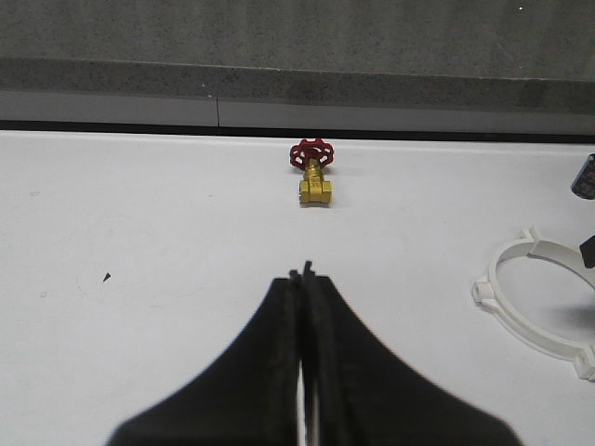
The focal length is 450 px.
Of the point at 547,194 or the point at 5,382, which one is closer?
the point at 5,382

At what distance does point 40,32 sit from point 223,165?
258mm

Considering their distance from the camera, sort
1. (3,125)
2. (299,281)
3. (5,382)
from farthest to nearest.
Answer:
(3,125)
(5,382)
(299,281)

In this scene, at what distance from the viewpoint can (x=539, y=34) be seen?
1.888 ft

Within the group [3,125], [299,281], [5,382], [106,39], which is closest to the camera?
[299,281]

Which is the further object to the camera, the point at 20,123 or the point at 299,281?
the point at 20,123

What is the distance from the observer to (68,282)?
409mm

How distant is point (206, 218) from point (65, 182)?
168mm

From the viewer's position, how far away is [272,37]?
1.794 ft

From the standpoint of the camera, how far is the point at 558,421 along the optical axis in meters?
0.339

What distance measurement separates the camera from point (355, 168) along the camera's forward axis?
56.2 centimetres

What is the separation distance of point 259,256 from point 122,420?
7.11 inches

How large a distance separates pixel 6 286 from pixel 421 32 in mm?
517

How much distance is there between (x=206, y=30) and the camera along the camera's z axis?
53.4 cm

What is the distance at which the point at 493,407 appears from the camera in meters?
0.346

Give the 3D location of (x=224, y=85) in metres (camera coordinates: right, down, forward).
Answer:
(-0.089, -0.141, 0.549)

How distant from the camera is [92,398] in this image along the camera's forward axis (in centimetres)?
33.3

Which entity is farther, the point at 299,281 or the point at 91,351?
the point at 91,351

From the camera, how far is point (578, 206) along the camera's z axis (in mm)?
529

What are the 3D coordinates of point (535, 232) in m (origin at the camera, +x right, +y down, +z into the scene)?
(0.248, 0.032, 0.481)

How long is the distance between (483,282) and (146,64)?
43.0cm

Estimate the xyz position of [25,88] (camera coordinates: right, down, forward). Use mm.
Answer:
(-323, -135, 545)

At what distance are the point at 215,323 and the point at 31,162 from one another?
1.036ft
